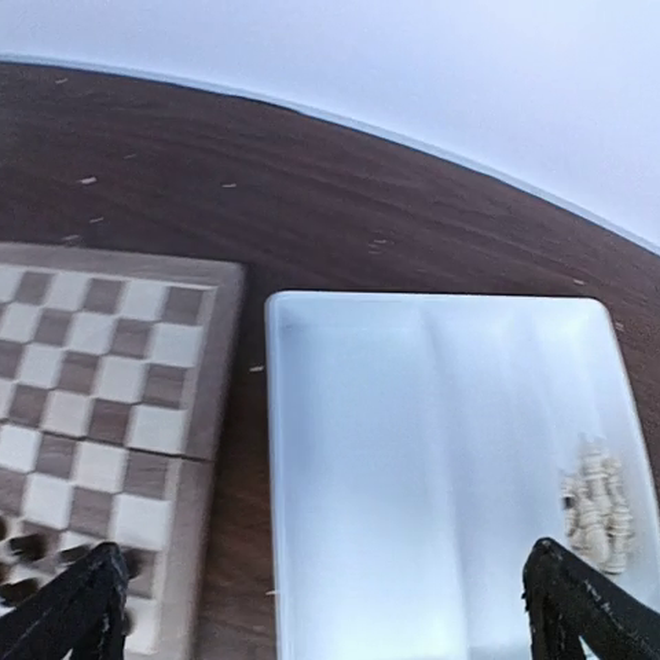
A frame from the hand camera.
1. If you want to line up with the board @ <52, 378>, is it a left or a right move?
left
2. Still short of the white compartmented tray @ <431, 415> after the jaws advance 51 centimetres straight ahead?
No
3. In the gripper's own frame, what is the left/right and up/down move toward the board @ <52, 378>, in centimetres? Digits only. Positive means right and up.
-18, -5
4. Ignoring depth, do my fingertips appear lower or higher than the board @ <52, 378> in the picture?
Lower
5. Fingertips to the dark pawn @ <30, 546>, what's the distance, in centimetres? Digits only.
23
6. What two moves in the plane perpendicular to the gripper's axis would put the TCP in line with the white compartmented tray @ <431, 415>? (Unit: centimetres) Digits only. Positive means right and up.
8, -10
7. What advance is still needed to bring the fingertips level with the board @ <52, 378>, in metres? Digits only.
0.17
